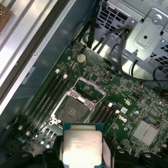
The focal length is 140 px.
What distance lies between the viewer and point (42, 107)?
31.0cm

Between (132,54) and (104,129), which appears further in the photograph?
(104,129)

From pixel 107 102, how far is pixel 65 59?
0.134m

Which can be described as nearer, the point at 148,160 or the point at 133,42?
the point at 148,160

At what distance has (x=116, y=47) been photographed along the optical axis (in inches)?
13.39

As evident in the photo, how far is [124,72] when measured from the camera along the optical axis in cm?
32.0

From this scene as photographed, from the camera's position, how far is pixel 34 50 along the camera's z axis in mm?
164

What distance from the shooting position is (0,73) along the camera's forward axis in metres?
0.331

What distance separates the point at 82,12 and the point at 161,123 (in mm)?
294

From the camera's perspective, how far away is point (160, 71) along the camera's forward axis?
0.344m

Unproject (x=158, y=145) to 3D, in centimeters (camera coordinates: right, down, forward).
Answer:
(16.9, 13.9, 32.2)

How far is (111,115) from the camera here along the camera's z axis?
313 millimetres

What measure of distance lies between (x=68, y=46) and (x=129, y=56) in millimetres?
146

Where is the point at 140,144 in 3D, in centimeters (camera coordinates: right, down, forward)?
(12.9, 13.7, 31.9)

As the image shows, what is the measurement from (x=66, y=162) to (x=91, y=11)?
0.303 m

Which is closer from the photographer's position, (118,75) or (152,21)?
(152,21)

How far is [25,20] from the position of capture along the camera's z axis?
33.8 cm
